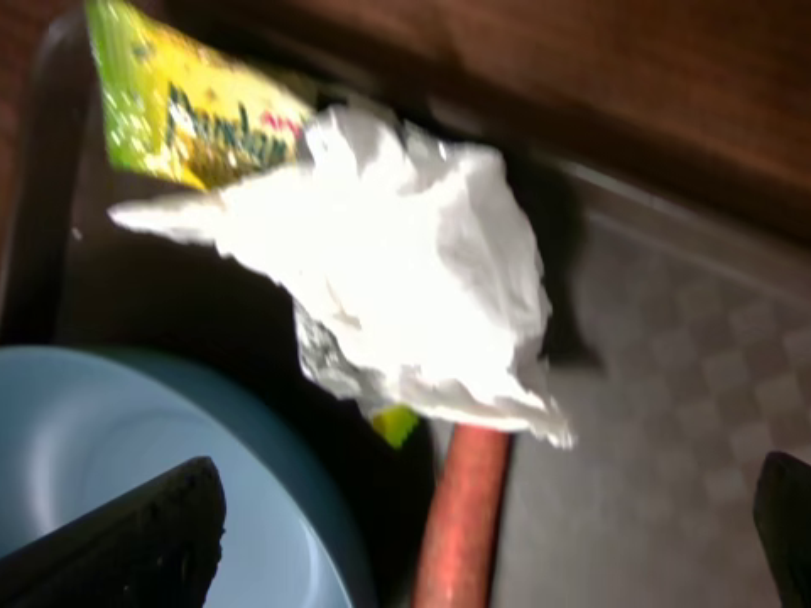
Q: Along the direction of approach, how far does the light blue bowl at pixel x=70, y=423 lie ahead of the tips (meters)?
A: 0.105 m.
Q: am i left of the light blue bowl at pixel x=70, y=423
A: Nope.
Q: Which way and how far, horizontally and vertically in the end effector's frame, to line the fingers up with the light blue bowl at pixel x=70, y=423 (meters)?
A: 0.164 m to the left, 0.064 m down.
